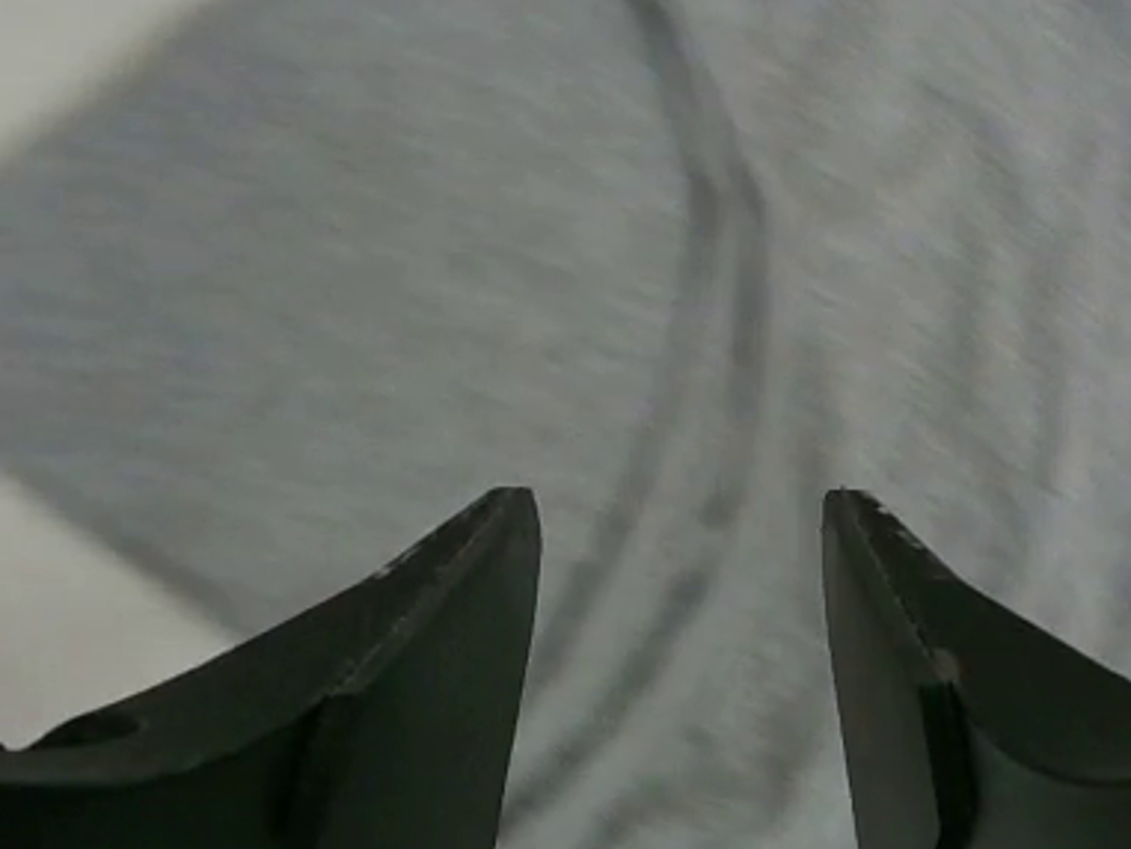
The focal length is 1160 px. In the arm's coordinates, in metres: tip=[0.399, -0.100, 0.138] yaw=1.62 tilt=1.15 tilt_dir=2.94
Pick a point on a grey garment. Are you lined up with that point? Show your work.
Grey garment: pixel (722, 141)
Spot straight below the gripper: (419, 563)
Gap right in the picture: about 0.074 m
Gap up in the picture: about 0.114 m
Picture right, in the arm's axes = (cos(yaw), sin(yaw)) = (cos(1.62), sin(1.62)) = (-0.049, 0.999)
Picture up, in the arm's axes = (-sin(yaw), cos(yaw)) = (-0.999, -0.049)
Move = gap right * picture right + gap up * picture up = 0.074 * (-0.049, 0.999) + 0.114 * (-0.999, -0.049) = (-0.118, 0.068) m
New position = tip + move = (0.399, -0.100) + (-0.118, 0.068) = (0.281, -0.032) m
Distance to move = sqrt((-0.118)^2 + 0.068^2) = 0.136 m
Lined up (within 0.02 m)? 0.136 >= 0.02, so no
